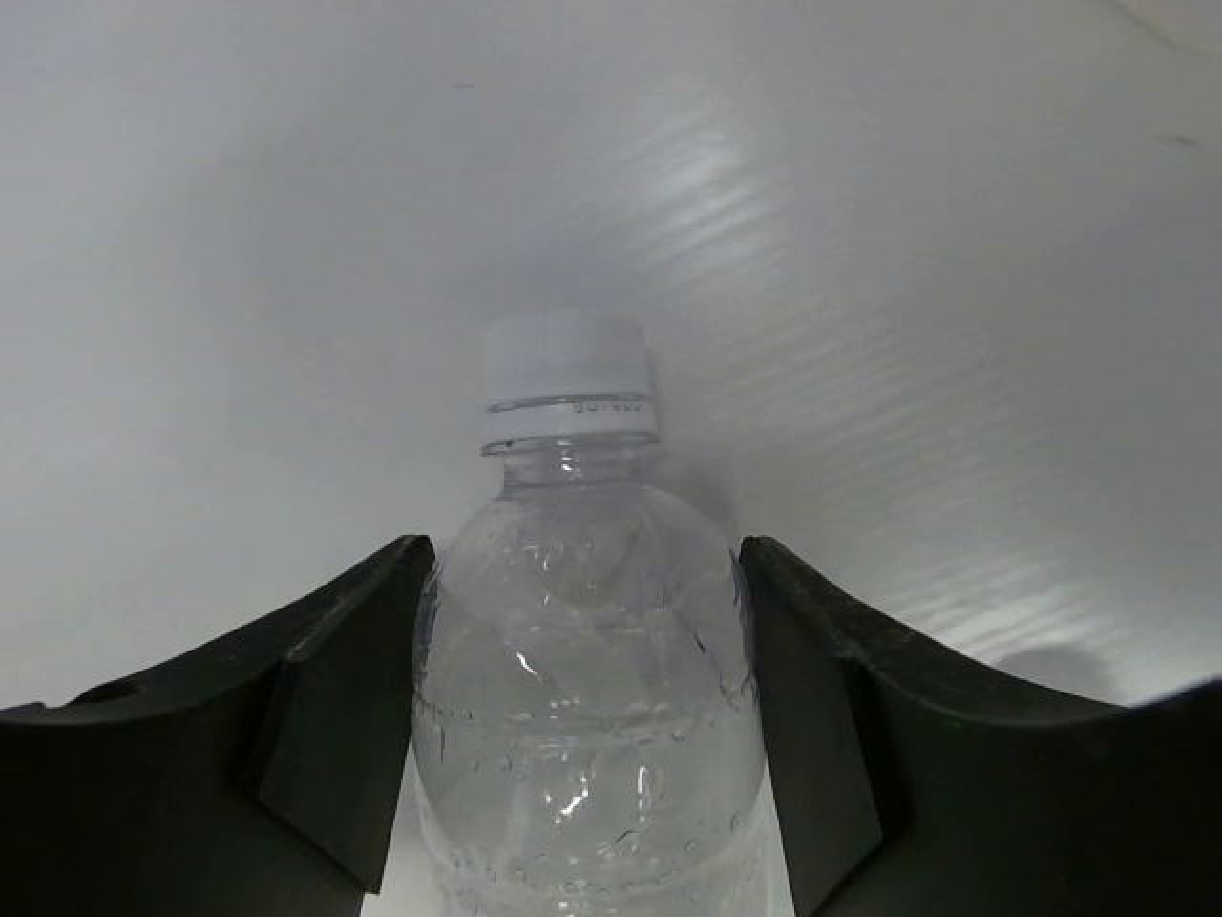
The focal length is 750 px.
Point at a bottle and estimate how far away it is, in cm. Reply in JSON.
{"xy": [587, 736], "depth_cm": 11.3}
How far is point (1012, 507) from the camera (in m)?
0.148
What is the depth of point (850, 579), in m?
0.154
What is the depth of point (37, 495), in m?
0.182
